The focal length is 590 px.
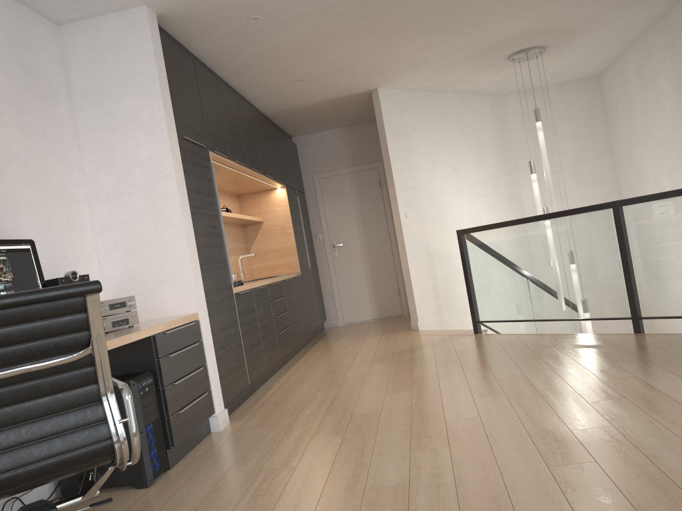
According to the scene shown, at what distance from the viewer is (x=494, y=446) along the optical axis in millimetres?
2601

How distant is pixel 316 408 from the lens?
150 inches

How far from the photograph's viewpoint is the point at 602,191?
7728 millimetres

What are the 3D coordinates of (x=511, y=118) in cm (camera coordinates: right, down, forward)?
(227, -182, 785)

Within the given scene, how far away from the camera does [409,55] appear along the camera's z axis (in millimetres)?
5557

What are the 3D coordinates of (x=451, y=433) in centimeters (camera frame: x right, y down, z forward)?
(54, 87, 287)

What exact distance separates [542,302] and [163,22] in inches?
144

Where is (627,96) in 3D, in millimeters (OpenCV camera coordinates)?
(3341, -1851, 6882)

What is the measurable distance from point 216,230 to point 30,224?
136 cm

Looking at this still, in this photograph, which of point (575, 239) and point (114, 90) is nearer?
point (114, 90)

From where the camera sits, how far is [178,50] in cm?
414

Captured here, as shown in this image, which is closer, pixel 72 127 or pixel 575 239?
pixel 72 127

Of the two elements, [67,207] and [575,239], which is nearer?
[67,207]

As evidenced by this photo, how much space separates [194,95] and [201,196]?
804 mm

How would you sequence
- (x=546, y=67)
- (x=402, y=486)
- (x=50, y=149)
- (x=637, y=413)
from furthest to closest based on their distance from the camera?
(x=546, y=67)
(x=50, y=149)
(x=637, y=413)
(x=402, y=486)

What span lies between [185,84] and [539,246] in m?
3.10

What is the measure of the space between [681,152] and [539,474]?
4.78 metres

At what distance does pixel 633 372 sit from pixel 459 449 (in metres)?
1.37

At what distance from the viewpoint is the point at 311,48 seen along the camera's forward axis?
4.93m

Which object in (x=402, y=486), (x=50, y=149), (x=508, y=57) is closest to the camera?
(x=402, y=486)

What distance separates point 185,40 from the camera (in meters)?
4.34

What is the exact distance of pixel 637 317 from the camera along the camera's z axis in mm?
4372

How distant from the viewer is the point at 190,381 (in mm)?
3387
